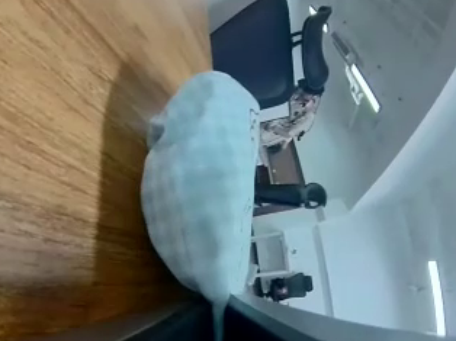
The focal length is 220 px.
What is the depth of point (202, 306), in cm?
10.0
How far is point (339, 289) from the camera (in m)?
3.547
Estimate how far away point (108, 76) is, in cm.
10.6
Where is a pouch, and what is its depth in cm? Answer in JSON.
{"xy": [198, 187], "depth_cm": 10.8}
